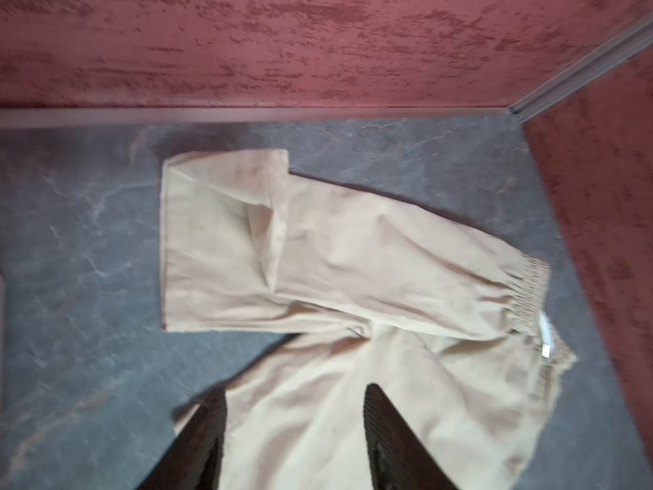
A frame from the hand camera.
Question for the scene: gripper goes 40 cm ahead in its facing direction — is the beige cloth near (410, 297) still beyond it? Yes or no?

No.

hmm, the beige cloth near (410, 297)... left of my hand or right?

Right.

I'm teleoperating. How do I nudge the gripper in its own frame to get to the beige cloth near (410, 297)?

Right by 15.7 cm, then down by 13.6 cm, then forward by 23.4 cm.

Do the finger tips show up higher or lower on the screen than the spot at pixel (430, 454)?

Higher.

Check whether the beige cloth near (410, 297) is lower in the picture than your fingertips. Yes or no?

No.

